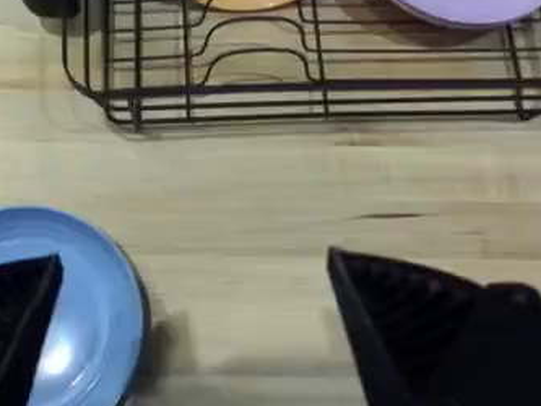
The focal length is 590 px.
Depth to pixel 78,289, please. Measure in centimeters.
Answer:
42.9 cm.
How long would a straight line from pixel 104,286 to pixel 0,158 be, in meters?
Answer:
0.137 m.
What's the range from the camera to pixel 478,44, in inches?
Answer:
21.2 in.
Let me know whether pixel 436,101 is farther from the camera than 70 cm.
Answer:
No.
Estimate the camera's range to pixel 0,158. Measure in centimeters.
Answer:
45.2 cm.
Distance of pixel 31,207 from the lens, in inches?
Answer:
16.6 in.
